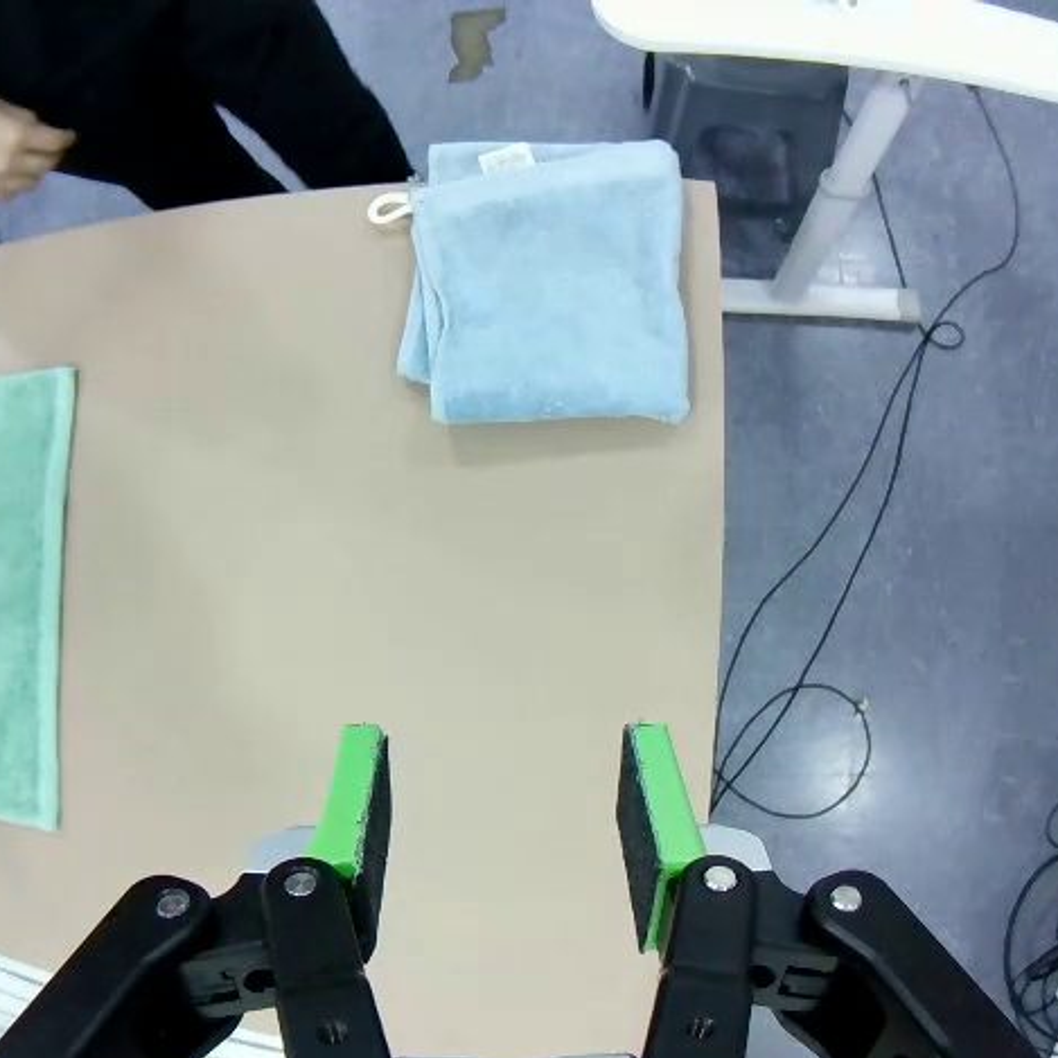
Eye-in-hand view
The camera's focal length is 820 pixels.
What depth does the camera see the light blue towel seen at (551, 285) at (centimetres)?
47.3

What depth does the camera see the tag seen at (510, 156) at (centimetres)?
48.3

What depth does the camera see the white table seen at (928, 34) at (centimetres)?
46.4

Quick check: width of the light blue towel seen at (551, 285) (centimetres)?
16.6

